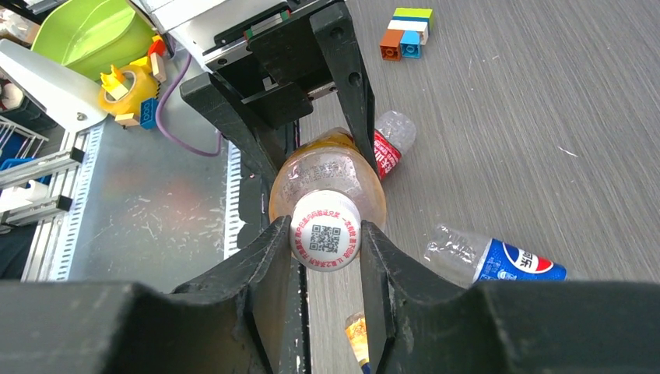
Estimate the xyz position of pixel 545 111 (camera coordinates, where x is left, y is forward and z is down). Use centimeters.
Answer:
(-29.9, 46.8, -10.8)

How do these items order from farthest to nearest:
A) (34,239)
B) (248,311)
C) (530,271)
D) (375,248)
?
(34,239)
(530,271)
(375,248)
(248,311)

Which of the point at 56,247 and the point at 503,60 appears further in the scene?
the point at 56,247

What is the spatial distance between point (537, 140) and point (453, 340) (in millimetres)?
494

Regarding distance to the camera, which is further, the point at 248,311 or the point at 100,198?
the point at 100,198

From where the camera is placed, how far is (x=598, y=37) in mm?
484

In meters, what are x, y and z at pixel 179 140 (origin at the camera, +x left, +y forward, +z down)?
(0.280, 0.615, -0.087)

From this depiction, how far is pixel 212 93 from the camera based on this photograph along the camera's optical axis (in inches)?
7.91

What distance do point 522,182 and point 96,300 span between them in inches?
19.37

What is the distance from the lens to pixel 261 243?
10.9cm

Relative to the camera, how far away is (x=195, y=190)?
0.60 m

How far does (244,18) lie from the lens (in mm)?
193

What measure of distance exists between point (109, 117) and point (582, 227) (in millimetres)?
922

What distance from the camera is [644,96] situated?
1.428 ft

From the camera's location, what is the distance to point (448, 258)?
1.264ft

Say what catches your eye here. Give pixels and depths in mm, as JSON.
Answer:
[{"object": "white cap", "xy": [326, 231], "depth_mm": 135}]

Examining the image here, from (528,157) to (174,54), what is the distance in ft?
2.52

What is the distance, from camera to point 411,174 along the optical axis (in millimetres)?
493
